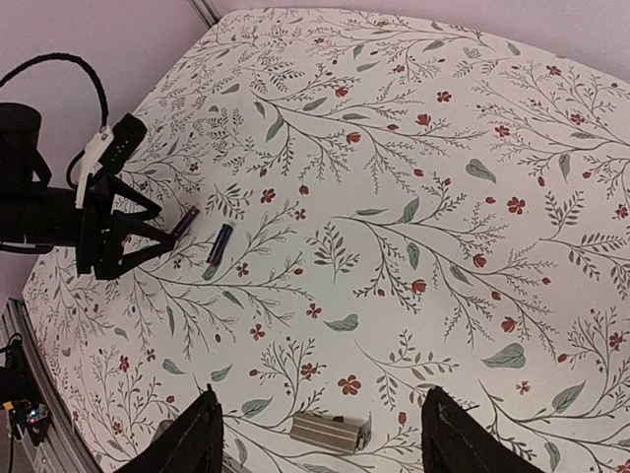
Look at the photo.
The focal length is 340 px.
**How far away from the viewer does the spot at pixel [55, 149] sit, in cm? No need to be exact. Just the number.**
48

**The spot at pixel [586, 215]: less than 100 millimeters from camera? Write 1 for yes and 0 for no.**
0

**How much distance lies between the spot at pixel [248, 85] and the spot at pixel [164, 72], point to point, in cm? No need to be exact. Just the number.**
31

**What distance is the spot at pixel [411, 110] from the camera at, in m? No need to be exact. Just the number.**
0.32

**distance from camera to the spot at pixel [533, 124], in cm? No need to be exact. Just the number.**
27

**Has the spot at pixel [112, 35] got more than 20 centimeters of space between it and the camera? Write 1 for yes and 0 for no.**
1

